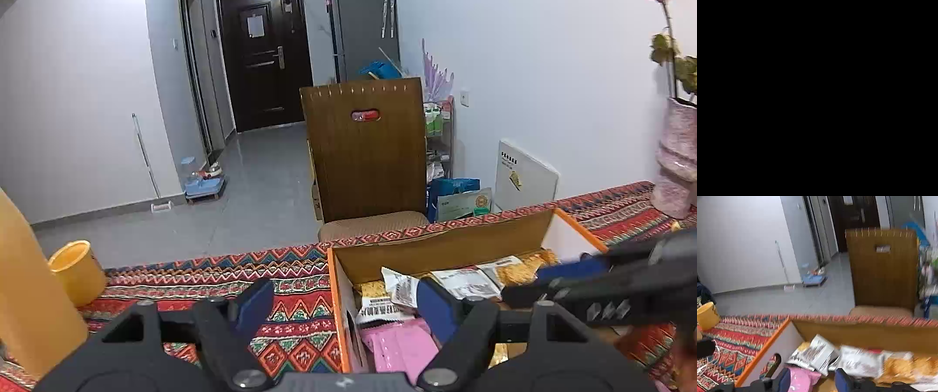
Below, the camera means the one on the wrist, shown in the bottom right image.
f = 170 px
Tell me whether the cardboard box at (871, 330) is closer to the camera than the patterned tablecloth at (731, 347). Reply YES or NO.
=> YES
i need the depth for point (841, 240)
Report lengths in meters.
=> approx. 4.489 meters
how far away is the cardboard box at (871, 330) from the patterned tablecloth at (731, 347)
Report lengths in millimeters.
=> approx. 375 millimeters
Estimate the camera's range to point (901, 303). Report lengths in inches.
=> approx. 36.1 inches
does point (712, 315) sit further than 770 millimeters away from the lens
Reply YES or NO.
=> NO
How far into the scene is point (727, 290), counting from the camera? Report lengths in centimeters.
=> approx. 354.5 centimeters
